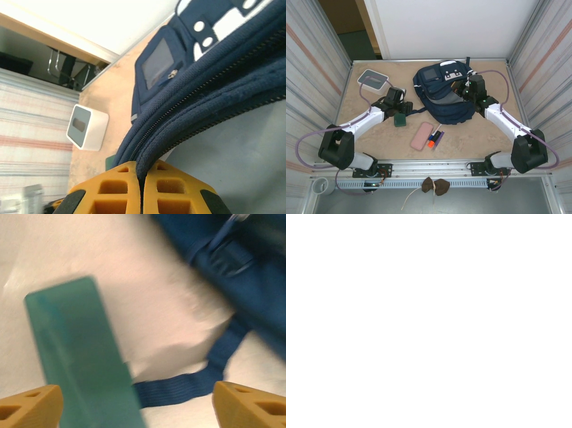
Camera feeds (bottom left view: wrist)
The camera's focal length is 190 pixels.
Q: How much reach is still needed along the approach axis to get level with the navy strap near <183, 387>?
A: About 6.0 centimetres, forward only.
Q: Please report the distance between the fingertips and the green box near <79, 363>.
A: 8.3 centimetres in a straight line.
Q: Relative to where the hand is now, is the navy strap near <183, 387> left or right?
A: For the navy strap near <183, 387>, it's right.
